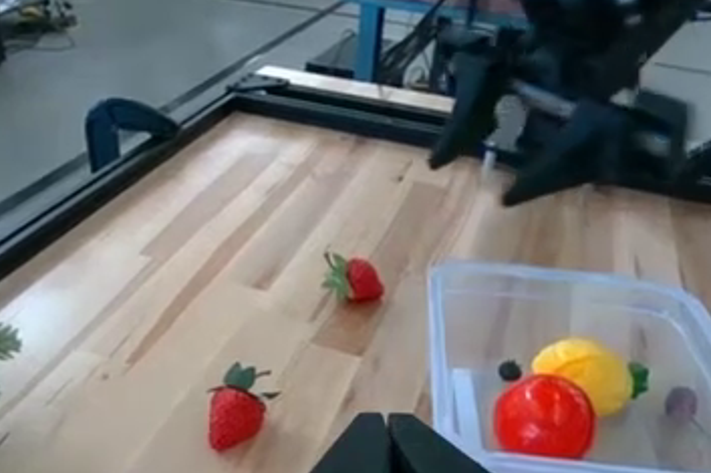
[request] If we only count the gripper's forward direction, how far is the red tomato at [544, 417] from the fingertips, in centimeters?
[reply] It's 21.3 centimeters.
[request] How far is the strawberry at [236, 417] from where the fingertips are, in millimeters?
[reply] The strawberry at [236, 417] is 265 millimeters away.
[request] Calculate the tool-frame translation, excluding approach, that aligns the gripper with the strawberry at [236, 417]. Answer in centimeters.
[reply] To line the gripper up with the strawberry at [236, 417] in its own frame, it should move 6.7 centimeters to the left and 11.3 centimeters down.
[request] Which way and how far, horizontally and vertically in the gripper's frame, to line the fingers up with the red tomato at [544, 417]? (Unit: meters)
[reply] It's 0.098 meters to the right and 0.103 meters down.
